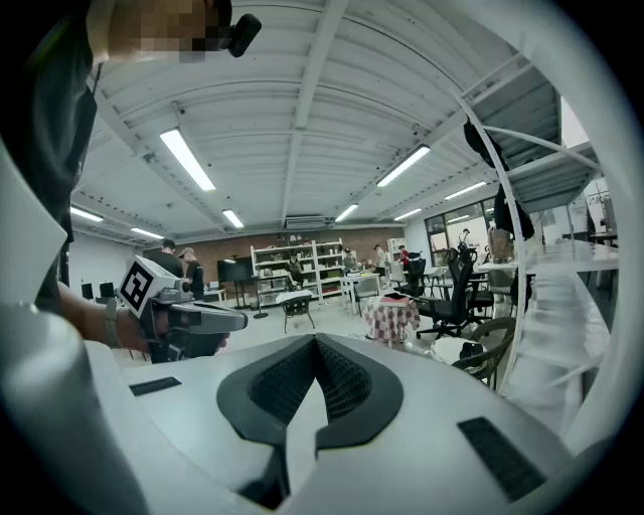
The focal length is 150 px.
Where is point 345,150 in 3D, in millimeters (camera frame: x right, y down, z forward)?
(413, -1791, 2147)

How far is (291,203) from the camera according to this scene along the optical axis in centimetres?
390.0

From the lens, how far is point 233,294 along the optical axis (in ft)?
15.240

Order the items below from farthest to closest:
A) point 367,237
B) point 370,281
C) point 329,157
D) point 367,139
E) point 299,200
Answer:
point 367,237 > point 299,200 > point 370,281 > point 329,157 > point 367,139

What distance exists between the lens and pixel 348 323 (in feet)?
8.960

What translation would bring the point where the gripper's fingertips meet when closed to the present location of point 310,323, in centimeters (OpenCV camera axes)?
(-19.1, 123.2, 290.2)

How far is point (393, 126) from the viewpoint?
160.6 cm

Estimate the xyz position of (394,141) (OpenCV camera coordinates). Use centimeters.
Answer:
(117.3, -187.7, 189.9)

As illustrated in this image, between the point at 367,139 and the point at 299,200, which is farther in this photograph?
the point at 299,200

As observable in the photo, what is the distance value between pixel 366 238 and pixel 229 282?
496.4 centimetres

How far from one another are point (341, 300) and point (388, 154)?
3900 millimetres

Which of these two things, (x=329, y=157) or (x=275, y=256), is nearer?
(x=329, y=157)

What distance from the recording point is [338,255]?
526.8 cm

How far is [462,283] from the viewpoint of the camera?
125.1 centimetres

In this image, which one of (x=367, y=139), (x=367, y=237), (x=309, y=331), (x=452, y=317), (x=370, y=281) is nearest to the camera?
(x=452, y=317)

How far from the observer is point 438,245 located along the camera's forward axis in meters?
4.741

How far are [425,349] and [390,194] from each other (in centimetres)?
393.1

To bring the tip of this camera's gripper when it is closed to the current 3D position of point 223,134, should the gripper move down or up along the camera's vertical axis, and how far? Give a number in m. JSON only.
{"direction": "up", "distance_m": 1.638}

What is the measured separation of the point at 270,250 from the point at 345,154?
352.1 cm

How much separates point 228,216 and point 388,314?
362.9 cm

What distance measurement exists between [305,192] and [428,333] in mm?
3619

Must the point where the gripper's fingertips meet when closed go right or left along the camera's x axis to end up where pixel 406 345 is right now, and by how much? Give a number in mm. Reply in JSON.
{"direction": "right", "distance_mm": 1092}

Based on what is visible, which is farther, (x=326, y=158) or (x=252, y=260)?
(x=252, y=260)

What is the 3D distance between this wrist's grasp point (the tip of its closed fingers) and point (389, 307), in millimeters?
1528

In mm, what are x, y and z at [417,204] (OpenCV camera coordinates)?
(3111, -1806, 4276)

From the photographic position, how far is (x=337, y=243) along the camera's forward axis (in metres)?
5.293

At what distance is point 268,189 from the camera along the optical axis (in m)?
3.006
